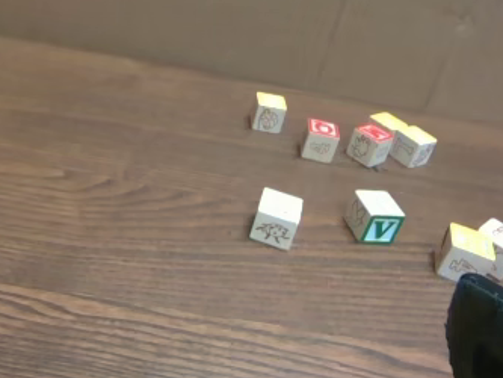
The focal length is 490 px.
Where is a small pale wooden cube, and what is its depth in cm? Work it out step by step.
Position in the image: (281, 206)
Edge pixels: (268, 244), (285, 194)
Size in pixels = sqrt((285 - 268)^2 + (244 - 194)^2) = 53 px
True size ≈ 3.9 cm
Depth = focal length * true size / size in pixels = 490 * 3.9 / 53 = 36.1 cm
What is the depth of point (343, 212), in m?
0.414
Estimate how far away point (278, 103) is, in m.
0.504
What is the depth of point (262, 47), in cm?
60.4
